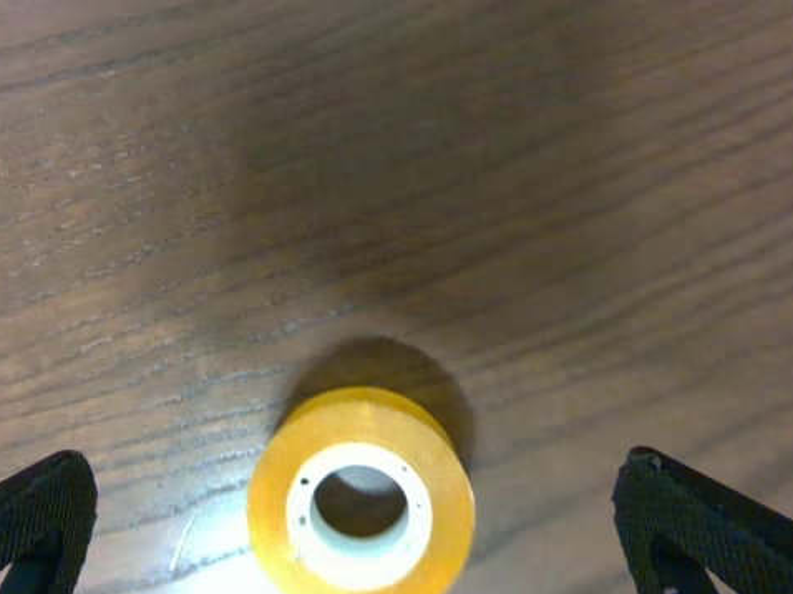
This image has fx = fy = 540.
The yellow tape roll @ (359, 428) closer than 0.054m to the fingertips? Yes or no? Yes
